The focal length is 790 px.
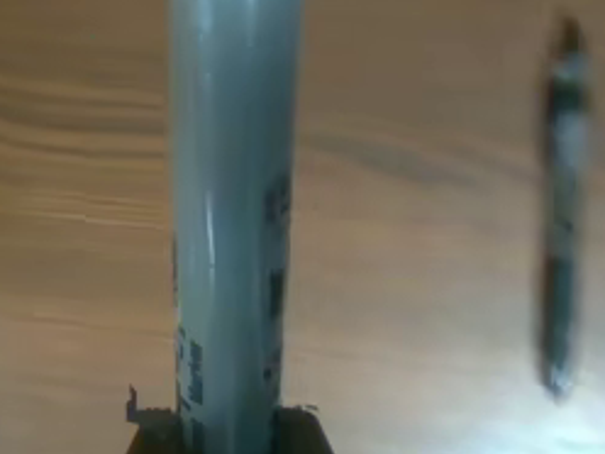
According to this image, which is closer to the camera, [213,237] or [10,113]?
[213,237]

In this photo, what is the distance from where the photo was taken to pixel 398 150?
12.40 inches

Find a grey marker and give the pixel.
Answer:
(235, 137)

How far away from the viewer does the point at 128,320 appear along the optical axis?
1.082 ft

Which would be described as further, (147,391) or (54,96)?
(147,391)

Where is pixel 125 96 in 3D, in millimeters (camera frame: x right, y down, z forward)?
(-71, -53, 312)

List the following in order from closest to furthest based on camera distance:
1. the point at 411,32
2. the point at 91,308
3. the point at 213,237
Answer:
the point at 213,237 → the point at 411,32 → the point at 91,308

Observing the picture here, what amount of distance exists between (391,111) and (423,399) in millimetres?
118

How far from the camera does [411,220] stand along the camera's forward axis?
1.051 feet

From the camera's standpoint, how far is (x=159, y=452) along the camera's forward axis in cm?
8.1

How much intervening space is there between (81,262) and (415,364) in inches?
5.64

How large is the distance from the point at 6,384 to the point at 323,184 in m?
0.161

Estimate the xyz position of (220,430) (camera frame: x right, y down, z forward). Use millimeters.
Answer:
(-9, 21, 84)

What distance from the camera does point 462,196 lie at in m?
0.318

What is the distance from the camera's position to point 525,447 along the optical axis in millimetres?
338

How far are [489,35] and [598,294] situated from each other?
11.1 cm

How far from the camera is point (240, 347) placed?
0.081m

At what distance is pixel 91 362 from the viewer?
33.4cm
